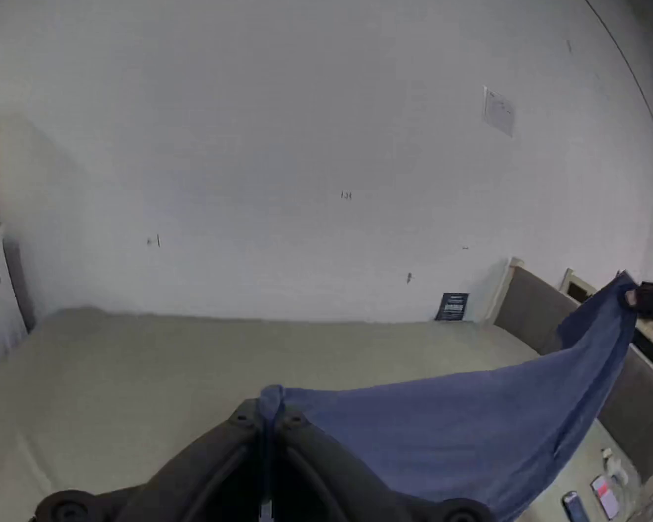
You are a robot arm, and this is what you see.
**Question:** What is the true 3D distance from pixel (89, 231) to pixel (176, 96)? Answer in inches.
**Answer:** It comes to 21.9 in.

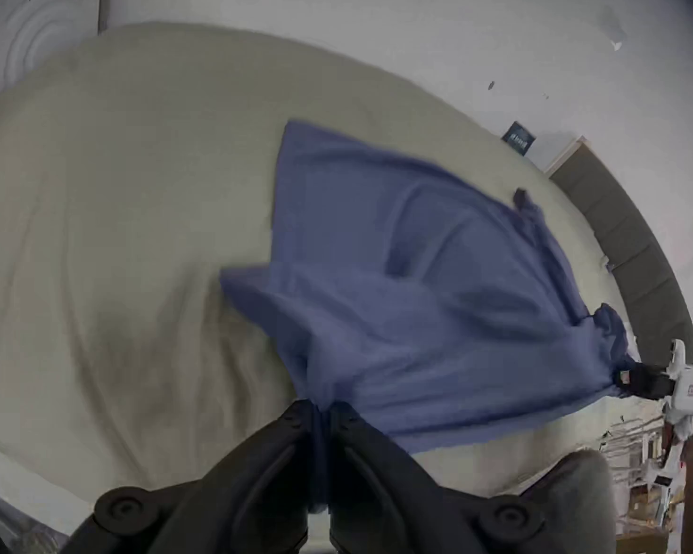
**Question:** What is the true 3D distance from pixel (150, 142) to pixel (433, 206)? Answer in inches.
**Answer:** It comes to 12.0 in.

